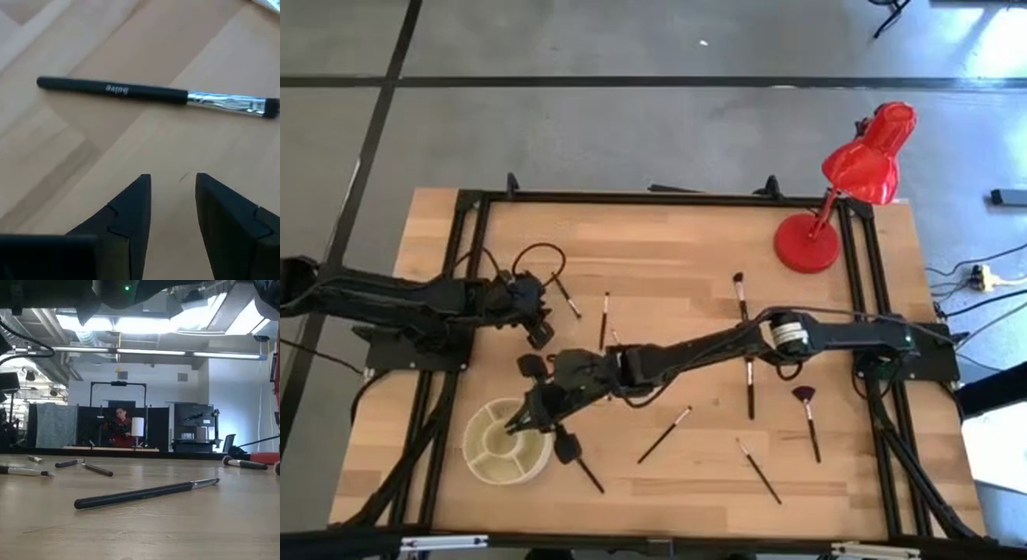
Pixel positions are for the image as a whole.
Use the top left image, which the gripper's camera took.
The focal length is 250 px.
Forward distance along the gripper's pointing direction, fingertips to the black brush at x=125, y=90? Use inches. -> roughly 1.5 inches
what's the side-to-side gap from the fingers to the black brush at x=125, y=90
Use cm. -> 1.9 centimeters to the left
